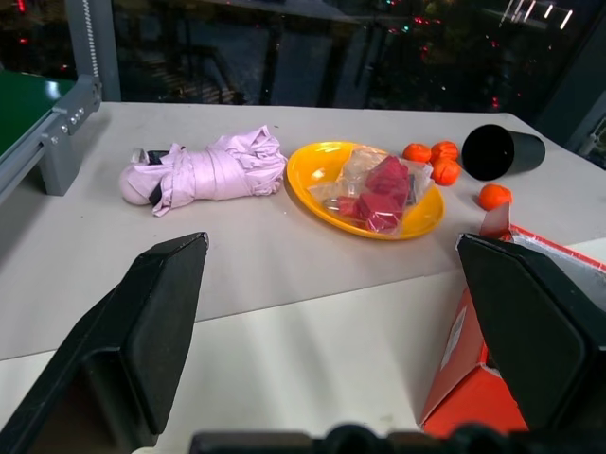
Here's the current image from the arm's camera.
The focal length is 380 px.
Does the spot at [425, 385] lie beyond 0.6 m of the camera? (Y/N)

N

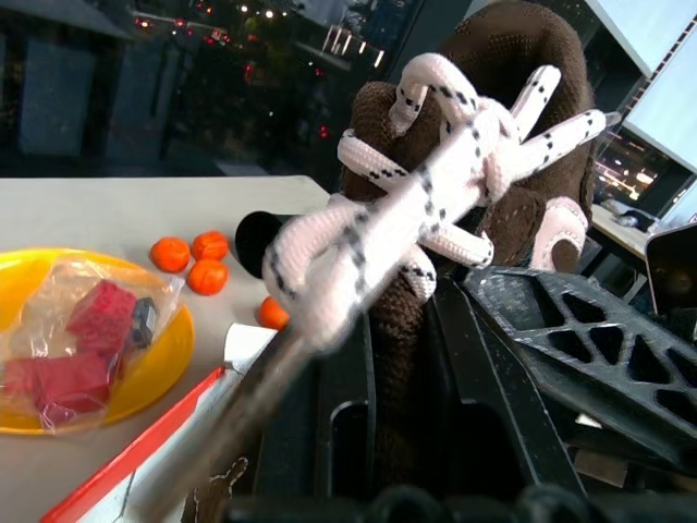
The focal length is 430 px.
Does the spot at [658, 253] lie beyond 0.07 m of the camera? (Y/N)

Y

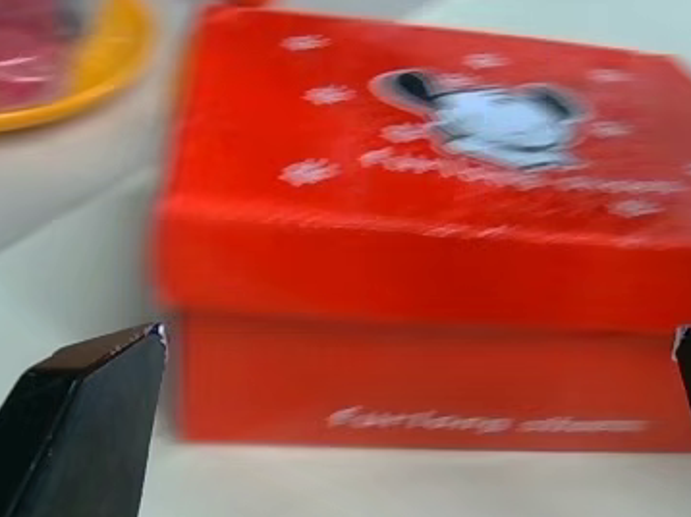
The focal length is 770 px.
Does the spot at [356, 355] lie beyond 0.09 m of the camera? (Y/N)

Y

